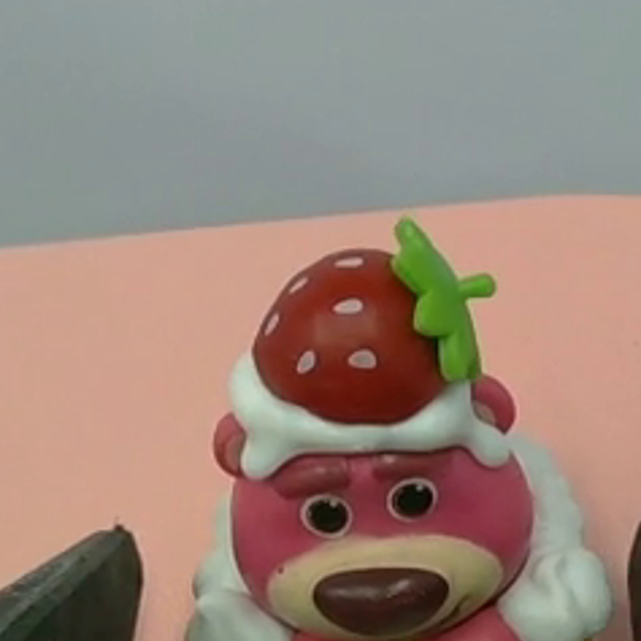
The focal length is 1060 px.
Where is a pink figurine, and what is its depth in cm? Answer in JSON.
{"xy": [401, 590], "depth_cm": 11.5}
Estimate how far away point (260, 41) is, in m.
0.459
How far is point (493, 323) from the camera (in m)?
0.217
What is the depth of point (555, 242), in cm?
23.6
